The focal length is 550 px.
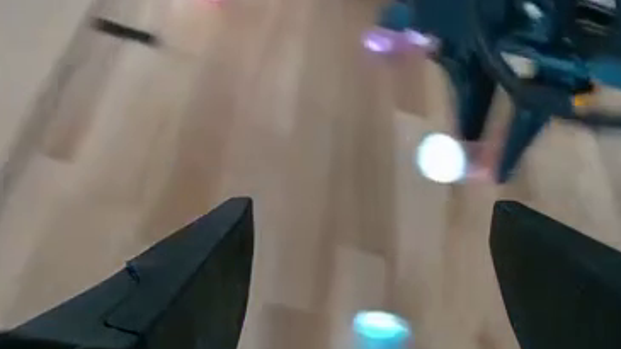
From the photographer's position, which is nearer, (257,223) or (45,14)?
(45,14)

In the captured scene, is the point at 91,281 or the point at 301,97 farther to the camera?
the point at 301,97

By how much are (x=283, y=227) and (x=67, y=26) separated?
19.7 centimetres

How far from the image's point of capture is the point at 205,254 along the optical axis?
0.261 feet

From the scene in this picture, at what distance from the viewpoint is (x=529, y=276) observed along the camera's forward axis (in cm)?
9.0

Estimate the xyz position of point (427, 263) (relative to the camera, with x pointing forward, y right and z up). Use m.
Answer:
(0.393, 0.084, -0.062)

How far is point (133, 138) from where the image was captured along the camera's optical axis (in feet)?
1.23

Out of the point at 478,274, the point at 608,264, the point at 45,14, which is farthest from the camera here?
the point at 478,274

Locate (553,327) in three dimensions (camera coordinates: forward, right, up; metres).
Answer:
(0.084, 0.037, -0.023)

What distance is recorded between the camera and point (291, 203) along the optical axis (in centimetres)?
38.6

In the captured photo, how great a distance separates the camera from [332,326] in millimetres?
346

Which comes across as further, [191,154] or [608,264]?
[191,154]

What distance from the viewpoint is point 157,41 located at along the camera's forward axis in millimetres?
432

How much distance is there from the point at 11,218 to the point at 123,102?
0.357 feet

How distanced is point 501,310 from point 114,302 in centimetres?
36.8

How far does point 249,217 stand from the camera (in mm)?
100

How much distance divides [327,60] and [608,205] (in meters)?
0.28

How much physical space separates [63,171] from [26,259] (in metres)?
0.06

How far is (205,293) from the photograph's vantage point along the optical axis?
7.6cm

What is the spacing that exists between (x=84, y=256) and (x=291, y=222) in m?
0.13

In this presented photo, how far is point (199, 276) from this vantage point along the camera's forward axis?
7.4 cm

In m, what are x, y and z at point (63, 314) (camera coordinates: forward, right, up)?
(0.063, -0.027, -0.015)

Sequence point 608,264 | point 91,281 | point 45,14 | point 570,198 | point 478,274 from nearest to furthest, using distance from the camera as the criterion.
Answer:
point 608,264, point 45,14, point 91,281, point 478,274, point 570,198
